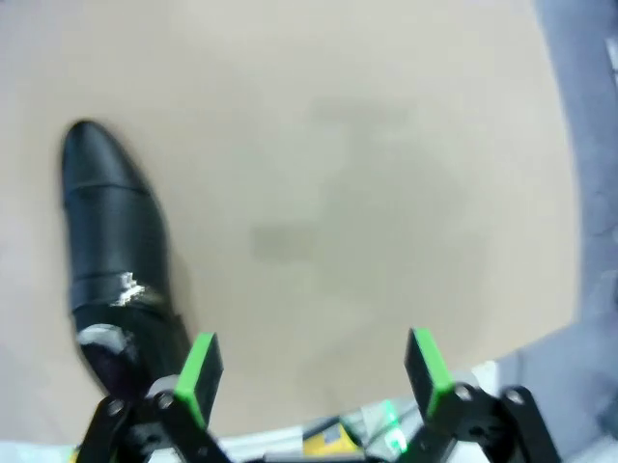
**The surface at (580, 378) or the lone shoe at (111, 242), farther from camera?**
The surface at (580, 378)

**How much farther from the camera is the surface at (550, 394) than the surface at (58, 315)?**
117.5 cm

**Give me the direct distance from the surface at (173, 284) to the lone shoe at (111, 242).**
8.7 cm

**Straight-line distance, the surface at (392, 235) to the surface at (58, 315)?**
36.7 cm

